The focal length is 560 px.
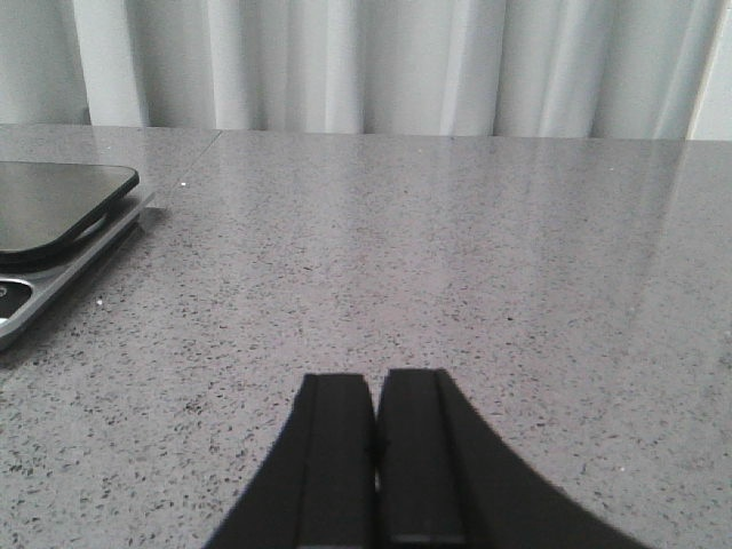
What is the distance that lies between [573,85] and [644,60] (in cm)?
8.9

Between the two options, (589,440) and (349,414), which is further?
(589,440)

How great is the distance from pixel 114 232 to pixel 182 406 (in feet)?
0.515

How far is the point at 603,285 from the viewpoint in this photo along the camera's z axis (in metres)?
0.346

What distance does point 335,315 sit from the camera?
0.305m

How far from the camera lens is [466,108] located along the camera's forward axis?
681 millimetres

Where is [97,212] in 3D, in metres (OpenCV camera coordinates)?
(-0.158, -0.029, 0.338)

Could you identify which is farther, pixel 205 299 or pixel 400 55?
pixel 400 55

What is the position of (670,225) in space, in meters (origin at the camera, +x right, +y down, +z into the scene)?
(0.237, -0.027, 0.436)

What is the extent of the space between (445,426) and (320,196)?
395 mm

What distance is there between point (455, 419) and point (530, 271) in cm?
28.6

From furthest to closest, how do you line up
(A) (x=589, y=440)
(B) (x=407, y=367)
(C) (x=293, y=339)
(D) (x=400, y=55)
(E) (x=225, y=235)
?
1. (D) (x=400, y=55)
2. (E) (x=225, y=235)
3. (C) (x=293, y=339)
4. (B) (x=407, y=367)
5. (A) (x=589, y=440)

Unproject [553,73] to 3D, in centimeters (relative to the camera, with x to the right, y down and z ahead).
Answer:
(22.5, -22.2, 67.0)

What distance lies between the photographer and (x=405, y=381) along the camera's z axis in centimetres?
10.5

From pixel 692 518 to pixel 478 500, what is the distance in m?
0.169

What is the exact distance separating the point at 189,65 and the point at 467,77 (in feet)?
1.080

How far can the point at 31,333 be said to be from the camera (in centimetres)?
28.2

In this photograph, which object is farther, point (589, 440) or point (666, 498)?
point (589, 440)

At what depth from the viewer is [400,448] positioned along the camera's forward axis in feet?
0.282

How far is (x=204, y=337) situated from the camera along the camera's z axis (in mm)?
282

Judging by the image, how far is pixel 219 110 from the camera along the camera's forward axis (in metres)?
0.671

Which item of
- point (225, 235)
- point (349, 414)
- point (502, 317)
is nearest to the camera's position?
point (349, 414)

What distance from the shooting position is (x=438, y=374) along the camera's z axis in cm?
10.8
